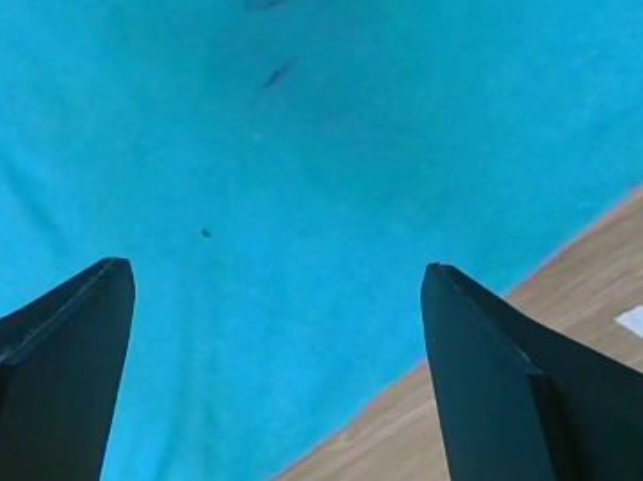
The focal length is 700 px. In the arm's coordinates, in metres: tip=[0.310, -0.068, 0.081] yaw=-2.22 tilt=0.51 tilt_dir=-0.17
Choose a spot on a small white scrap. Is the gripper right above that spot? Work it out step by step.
Small white scrap: pixel (636, 319)
Where the gripper would land: (333, 164)
Error right in the image ~ 0.095 m
Error up in the image ~ -0.042 m
Image right, in the arm's axes = (cos(yaw), sin(yaw)) = (cos(-2.22), sin(-2.22)) = (-0.605, -0.797)
Image up, in the arm's axes = (-sin(yaw), cos(yaw)) = (0.797, -0.605)
Move = error right * image right + error up * image up = 0.095 * (-0.605, -0.797) + (-0.042) * (0.797, -0.605) = (-0.091, -0.050) m
Goal = tip + move = (0.310, -0.068) + (-0.091, -0.050) = (0.219, -0.118) m
Length of the move = sqrt((-0.091)**2 + (-0.050)**2) = 0.104 m
Lined up (within 0.02 m)? 0.104 >= 0.02, so no
